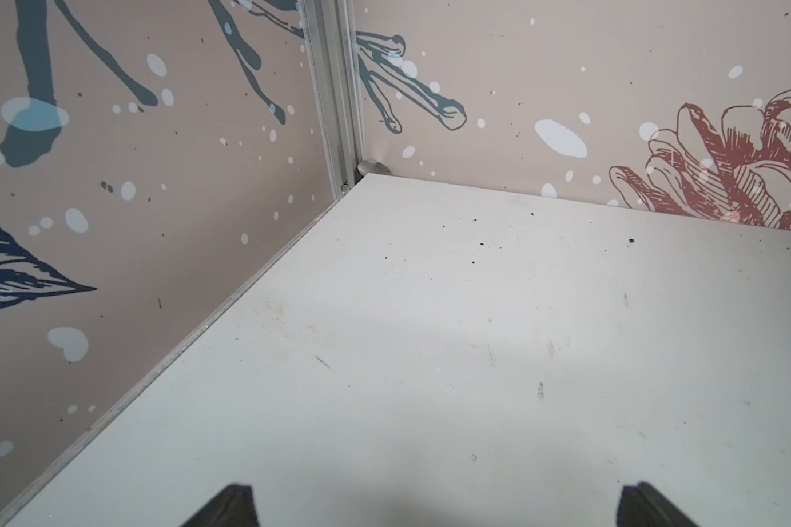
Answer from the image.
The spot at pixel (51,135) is 0.13 m above the table.
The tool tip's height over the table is 0.10 m.
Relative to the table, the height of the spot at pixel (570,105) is 0.08 m.
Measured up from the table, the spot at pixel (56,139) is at 0.12 m.
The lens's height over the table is 0.20 m.
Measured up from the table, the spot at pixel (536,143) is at 0.04 m.
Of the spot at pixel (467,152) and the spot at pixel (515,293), the spot at pixel (515,293) is lower.
